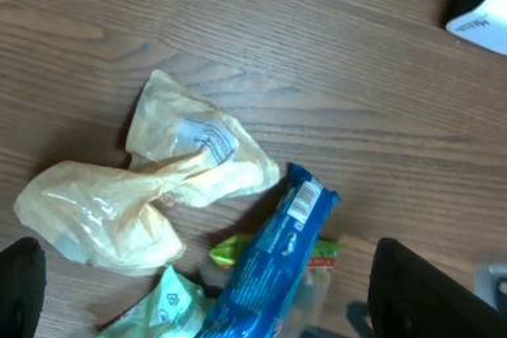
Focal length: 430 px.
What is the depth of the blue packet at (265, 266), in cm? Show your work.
Real size: about 5.0 cm
Opposite edges: (241, 253), (297, 285)
Apparent size = sqrt((297 - 241)^2 + (285 - 253)^2) = 64 px
Distance from the camera = focal length * real size / apparent size = 430 * 5.0 / 64 = 33.6 cm
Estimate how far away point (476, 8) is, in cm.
37.1
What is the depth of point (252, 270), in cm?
34.3
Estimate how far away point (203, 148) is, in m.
0.335
